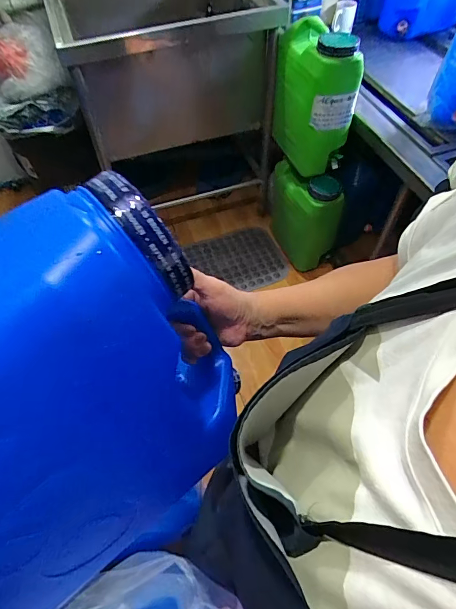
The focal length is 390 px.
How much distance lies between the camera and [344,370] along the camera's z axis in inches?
11.32

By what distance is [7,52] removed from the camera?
60.56 inches

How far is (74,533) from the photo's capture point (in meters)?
0.347

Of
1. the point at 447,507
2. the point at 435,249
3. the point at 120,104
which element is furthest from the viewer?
the point at 120,104

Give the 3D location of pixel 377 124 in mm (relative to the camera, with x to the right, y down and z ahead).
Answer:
(472, -566, 1234)

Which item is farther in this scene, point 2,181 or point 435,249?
point 2,181

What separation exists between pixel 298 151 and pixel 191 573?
1234mm

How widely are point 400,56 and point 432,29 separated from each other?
21.4 centimetres

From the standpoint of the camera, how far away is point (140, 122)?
133.7 centimetres

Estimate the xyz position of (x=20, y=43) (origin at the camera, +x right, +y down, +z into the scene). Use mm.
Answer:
(-823, -1031, 1550)

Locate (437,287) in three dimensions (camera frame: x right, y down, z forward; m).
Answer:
(0.129, -0.010, 0.240)

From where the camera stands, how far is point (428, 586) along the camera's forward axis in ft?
0.542

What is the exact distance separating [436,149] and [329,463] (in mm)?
1182

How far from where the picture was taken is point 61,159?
1.637m

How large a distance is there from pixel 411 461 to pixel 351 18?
1859 millimetres

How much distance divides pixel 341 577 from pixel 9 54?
1.979 metres

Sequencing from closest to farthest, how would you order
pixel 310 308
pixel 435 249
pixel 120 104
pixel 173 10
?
pixel 435 249 < pixel 310 308 < pixel 120 104 < pixel 173 10

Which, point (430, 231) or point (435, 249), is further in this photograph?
point (430, 231)

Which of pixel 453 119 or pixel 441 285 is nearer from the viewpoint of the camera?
pixel 441 285

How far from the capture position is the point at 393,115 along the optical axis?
4.057 feet

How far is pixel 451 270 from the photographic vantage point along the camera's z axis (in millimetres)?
263

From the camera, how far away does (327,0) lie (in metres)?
1.493

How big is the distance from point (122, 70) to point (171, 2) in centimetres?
54.0
